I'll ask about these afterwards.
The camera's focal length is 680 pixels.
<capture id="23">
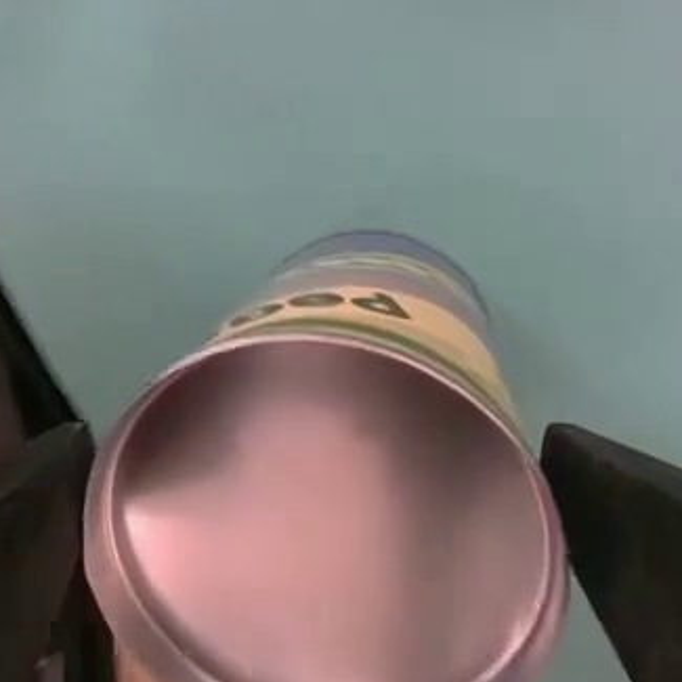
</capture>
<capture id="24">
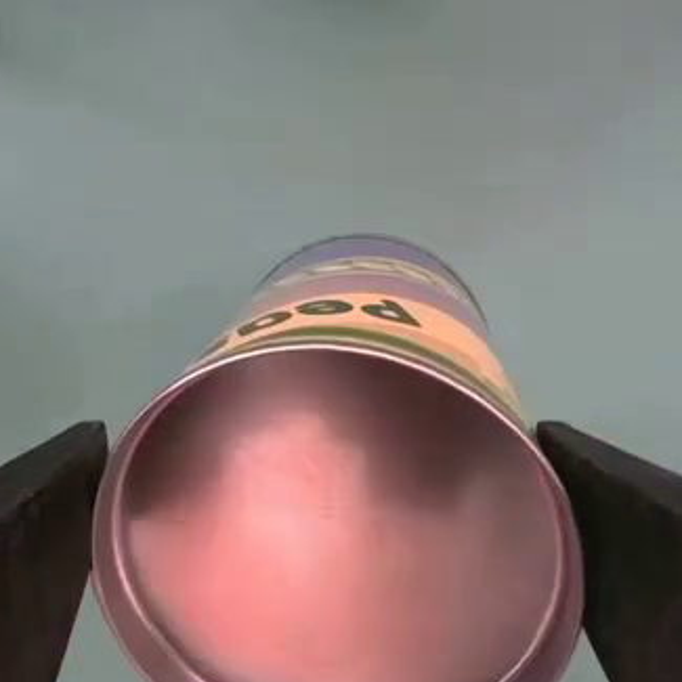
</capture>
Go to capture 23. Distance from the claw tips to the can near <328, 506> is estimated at 0.8 in.
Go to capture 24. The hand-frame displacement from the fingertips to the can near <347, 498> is 0.1 in to the right, 0.1 in down and 0.4 in back.
